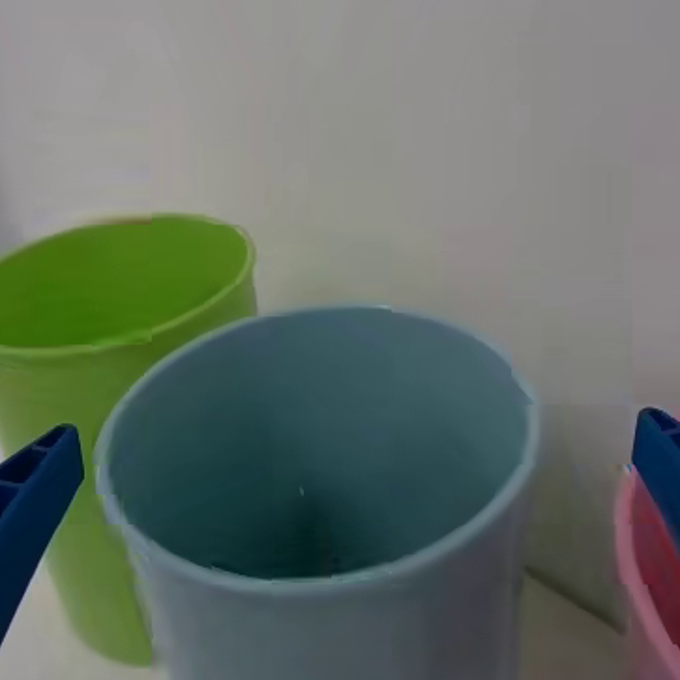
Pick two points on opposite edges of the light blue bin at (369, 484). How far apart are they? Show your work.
Physical size ≈ 12.8 cm
Edge pixels: (135, 565), (519, 565)
Apparent size = 519 − 135 = 384 px
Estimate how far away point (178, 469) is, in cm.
31.9
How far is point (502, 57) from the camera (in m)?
0.35
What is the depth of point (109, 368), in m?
0.34
